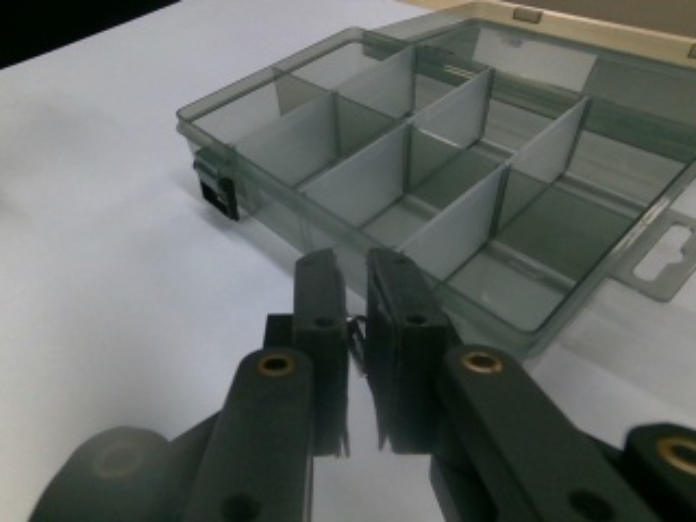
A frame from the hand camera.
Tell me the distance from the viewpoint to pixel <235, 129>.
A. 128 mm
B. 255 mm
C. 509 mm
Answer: B
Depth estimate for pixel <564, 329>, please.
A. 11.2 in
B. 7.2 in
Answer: B
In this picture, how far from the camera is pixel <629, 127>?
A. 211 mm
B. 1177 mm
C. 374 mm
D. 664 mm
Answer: A
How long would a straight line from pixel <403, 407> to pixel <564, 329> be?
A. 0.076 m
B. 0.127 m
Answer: B
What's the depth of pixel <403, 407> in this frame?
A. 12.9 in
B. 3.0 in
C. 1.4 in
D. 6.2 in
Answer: B
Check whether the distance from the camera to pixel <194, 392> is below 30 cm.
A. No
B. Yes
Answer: B
